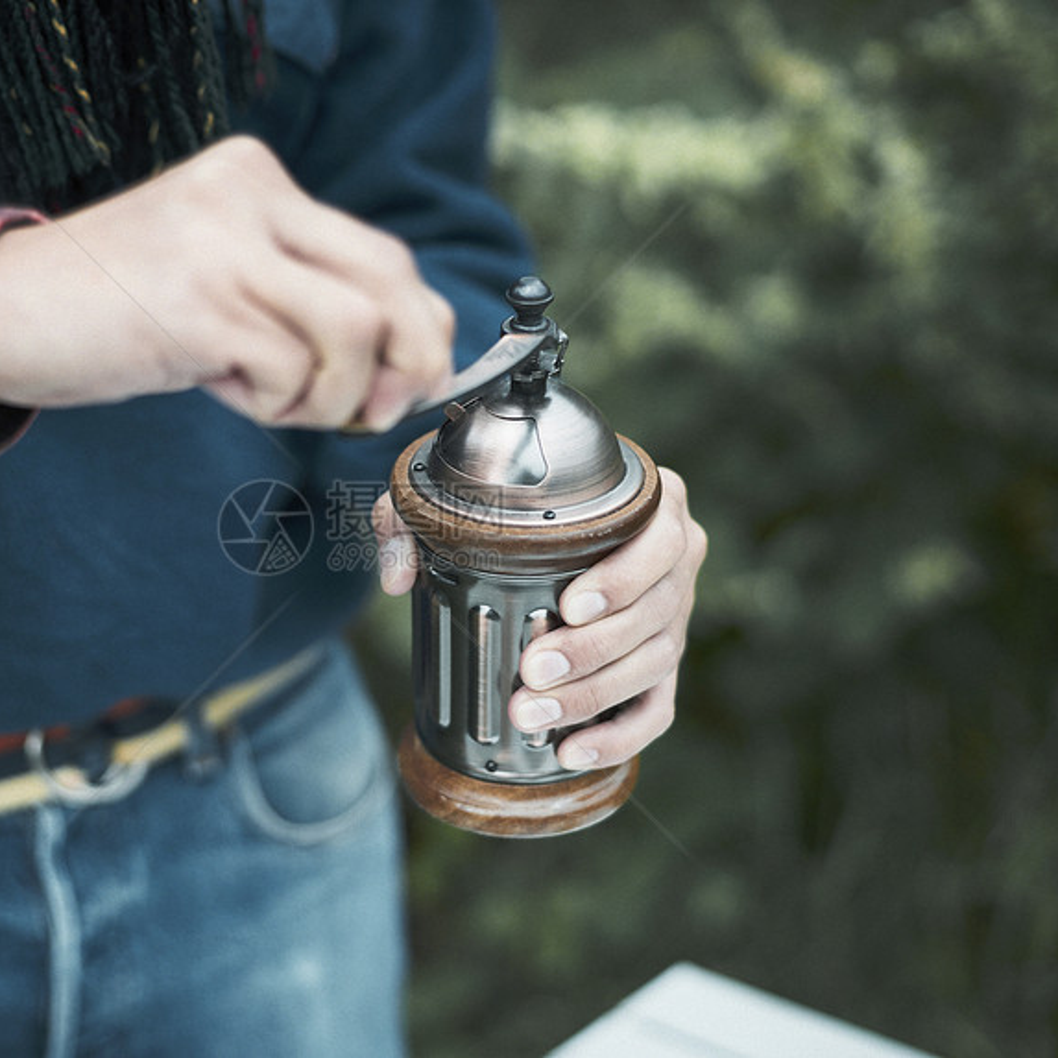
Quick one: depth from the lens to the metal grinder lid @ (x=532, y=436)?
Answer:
Around 63.9 centimeters.
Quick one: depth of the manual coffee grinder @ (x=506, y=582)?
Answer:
Around 64.7 centimeters.
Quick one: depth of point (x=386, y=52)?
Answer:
Around 87.5 centimeters.
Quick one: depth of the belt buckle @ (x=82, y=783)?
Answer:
Around 85.4 centimeters.
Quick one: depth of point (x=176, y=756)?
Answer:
Around 89.3 centimeters.
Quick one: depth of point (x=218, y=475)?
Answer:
Around 81.7 centimeters.
